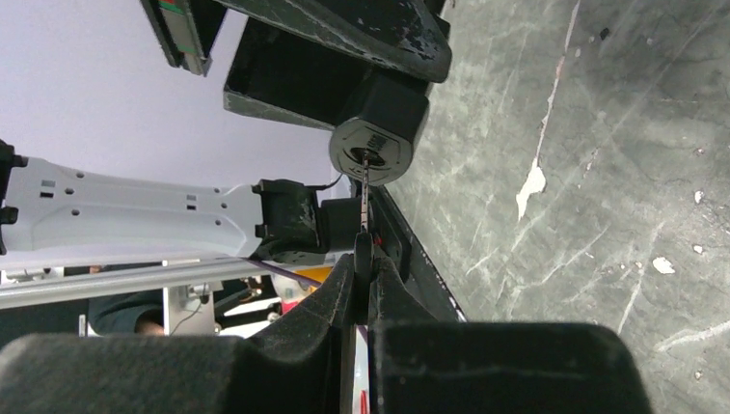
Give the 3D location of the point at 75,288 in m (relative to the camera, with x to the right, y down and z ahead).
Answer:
(-0.507, 0.142, 0.752)

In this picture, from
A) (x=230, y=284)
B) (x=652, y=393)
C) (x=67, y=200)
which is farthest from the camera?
(x=230, y=284)

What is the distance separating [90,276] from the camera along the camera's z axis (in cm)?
76.7

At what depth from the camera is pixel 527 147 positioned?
221 mm

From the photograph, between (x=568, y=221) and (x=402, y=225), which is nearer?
(x=568, y=221)

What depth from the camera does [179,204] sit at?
394 millimetres

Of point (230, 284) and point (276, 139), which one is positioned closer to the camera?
point (276, 139)

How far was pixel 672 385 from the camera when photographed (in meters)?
0.147

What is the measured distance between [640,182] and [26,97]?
0.745 meters

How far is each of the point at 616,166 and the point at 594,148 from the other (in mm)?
14

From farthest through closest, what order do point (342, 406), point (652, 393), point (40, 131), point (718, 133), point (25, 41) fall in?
point (40, 131)
point (25, 41)
point (652, 393)
point (718, 133)
point (342, 406)

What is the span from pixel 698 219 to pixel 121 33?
0.688 m

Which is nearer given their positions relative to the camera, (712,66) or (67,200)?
(712,66)

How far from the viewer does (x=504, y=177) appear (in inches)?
9.63

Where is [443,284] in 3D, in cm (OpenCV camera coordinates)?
(6.5, 6.4, 34.4)

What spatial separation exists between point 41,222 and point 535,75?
0.373m

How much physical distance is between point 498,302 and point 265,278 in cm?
127.4

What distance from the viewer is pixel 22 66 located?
58.5 cm

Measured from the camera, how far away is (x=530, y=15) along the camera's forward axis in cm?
21.0

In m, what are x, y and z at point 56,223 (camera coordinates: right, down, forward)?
(-0.248, 0.013, 0.345)

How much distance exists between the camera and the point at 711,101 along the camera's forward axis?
12.7 cm

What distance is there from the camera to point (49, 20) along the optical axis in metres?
0.568

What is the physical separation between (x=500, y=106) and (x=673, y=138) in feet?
0.369
